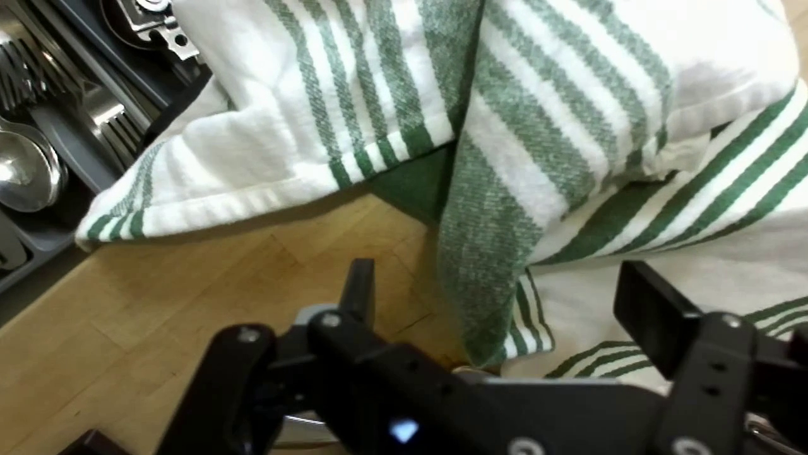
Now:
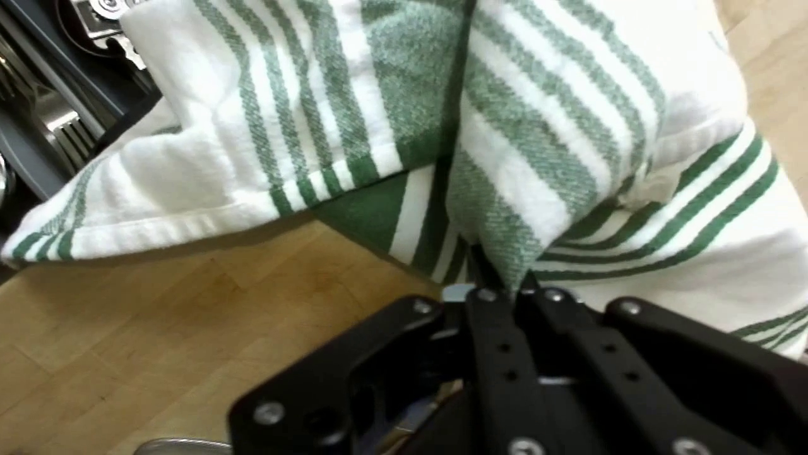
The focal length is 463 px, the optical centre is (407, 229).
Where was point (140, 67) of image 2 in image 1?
[183, 57]
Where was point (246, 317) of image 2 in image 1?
[305, 291]
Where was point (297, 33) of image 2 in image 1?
[351, 6]
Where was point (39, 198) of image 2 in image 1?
[92, 190]
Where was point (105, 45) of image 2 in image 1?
[148, 38]
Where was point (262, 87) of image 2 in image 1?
[320, 61]
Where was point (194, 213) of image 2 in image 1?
[257, 188]
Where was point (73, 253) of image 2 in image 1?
[145, 231]
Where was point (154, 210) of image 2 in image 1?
[219, 187]
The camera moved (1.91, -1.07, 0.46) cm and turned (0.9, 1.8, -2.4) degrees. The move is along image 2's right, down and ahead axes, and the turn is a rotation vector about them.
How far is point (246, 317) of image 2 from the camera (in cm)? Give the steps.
Match in image 1: (305, 291)
Lens distortion: small
Corrected for the turn = (305, 291) rotated by (-0.9, -1.8, 2.4) degrees = (287, 294)
Disparity in x = 287 - 246 = 41 px
Pixels from centre = 287 - 407 = -120 px
Depth = (focal length · move right - pixels from centre · move ahead) / disparity = (463 · 1.91 - (-120) · 0.46) / 41 = (884.33 - (-55.2)) / 41 = 939.53 / 41 = 22.9 cm
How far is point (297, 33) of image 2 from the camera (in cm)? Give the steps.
Match in image 1: (351, 6)
Lens distortion: small
Corrected for the turn = (351, 6) rotated by (-0.9, -1.8, 2.4) degrees = (346, 12)
Disparity in x = 346 - 297 = 49 px
Pixels from centre = 346 - 407 = -61 px
Depth = (focal length · move right - pixels from centre · move ahead) / disparity = (463 · 1.91 - (-61) · 0.46) / 49 = (884.33 - (-28.06)) / 49 = 912.39 / 49 = 18.6 cm
